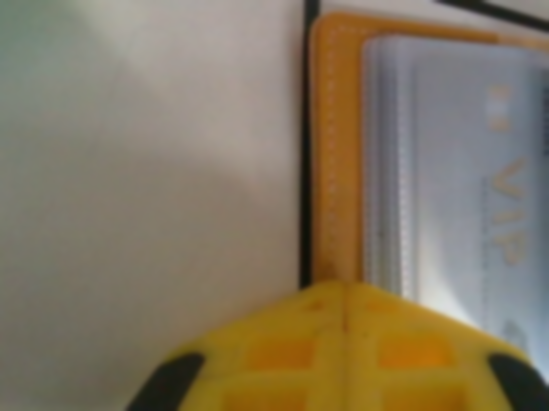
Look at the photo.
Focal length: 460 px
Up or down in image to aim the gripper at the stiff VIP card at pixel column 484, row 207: up
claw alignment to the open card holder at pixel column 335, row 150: 0 cm left, 3 cm up
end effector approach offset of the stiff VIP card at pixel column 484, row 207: 2 cm
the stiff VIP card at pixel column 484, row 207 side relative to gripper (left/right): right
